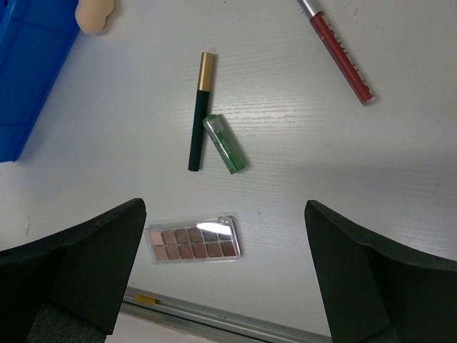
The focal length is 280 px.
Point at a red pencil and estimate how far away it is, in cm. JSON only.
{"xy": [342, 57], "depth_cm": 24.5}
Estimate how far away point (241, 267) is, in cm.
33.5
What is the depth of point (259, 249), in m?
0.32
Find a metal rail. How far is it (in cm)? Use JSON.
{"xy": [215, 314], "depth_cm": 36.8}
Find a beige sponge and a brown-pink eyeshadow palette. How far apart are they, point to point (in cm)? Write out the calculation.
Beige sponge: at (95, 14), depth ≈ 32.7 cm
Brown-pink eyeshadow palette: at (193, 239), depth ≈ 35.1 cm
Gap in the image plane ≈ 29.3 cm
Depth gap = 35.1 - 32.7 = 2.4 cm
Total distance = sqrt(gap in the image plane^2 + depth gap^2) = sqrt(29.3^2 + 2.4^2) = 29.4 cm
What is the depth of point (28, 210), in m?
0.48
